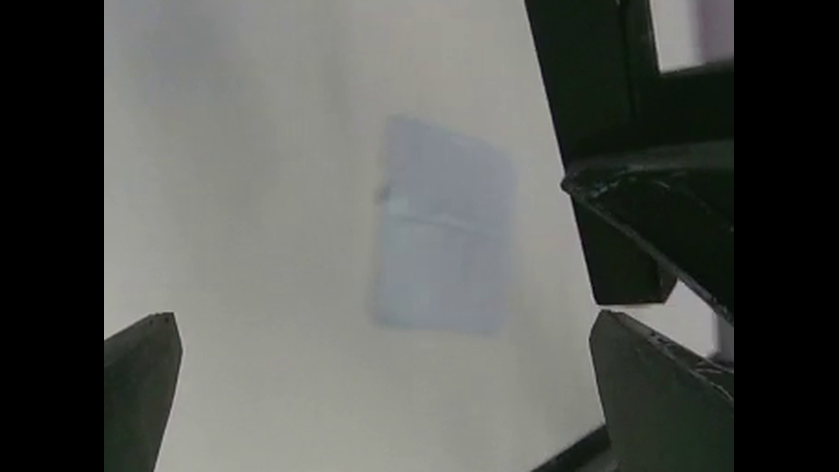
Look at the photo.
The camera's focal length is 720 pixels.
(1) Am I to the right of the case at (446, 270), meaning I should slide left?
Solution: No
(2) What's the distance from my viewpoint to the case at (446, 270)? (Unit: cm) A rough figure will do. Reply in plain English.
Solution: The case at (446, 270) sits 49 cm from the camera.
